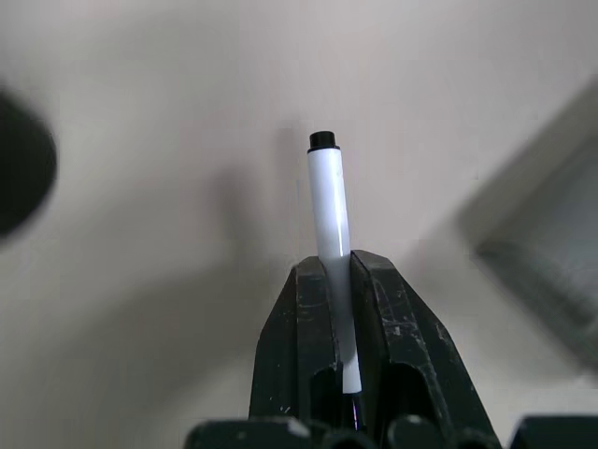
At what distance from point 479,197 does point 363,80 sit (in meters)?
0.061

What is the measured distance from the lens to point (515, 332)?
4.82 inches

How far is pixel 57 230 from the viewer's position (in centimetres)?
13.2

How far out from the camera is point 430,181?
0.436 ft

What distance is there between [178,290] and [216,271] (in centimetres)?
1.4

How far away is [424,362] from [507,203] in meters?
0.091

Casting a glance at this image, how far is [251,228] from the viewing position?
12.9cm

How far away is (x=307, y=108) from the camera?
0.450 feet

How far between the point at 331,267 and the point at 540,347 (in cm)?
8.4

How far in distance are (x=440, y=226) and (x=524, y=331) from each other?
4.4cm

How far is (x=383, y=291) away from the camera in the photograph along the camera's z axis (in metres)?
0.074

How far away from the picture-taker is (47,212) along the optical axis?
0.437ft

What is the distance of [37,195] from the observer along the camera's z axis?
0.439 ft

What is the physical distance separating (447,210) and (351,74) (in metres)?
0.062

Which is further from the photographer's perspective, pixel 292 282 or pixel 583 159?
pixel 583 159

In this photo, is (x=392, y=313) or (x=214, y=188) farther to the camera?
(x=214, y=188)

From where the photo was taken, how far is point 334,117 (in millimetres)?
137

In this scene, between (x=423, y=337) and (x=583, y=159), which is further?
(x=583, y=159)

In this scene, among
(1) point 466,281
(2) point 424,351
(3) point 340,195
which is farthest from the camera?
(1) point 466,281

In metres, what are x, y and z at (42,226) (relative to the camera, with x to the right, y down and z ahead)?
(-0.093, 0.000, 0.132)

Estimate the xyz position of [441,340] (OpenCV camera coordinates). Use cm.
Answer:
(2.5, 2.0, 6.5)

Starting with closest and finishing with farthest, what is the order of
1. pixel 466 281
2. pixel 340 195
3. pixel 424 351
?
pixel 424 351
pixel 340 195
pixel 466 281

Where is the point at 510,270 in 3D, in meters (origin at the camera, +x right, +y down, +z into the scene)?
(0.066, 0.014, 0.116)
